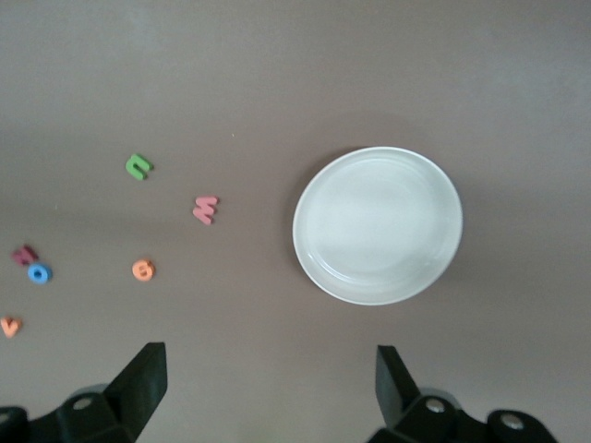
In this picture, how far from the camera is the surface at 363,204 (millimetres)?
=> Roughly 430 mm from the viewpoint.
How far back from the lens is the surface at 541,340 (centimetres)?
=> Close to 49.4 cm.
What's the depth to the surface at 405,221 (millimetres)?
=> I'd estimate 436 mm.
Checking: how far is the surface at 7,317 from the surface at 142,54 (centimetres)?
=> ~40.6 cm
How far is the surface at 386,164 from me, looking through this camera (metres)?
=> It's 0.410 m away.
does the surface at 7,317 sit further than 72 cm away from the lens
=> no
